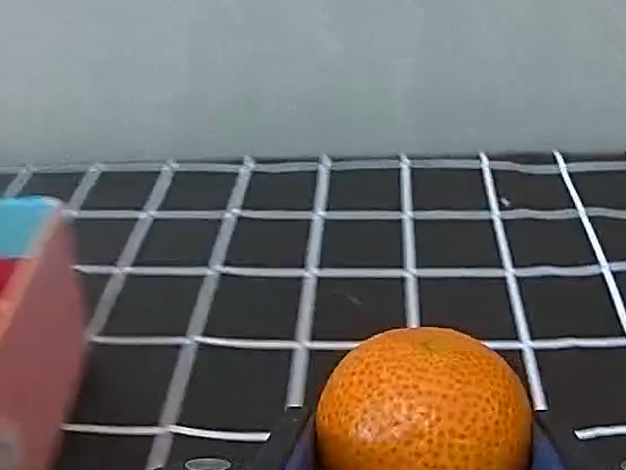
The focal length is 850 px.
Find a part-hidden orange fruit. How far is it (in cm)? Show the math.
Pixel: (422, 412)
Opposite edges: (316, 432), (531, 432)
Span in the image = 531 − 316 = 215 px
True span ≈ 3.4 cm
Depth = focal length × true span / span in the image = 850 × 3.4 / 215 = 13.4 cm
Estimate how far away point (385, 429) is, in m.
0.12
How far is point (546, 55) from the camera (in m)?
0.45
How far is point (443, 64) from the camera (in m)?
0.45
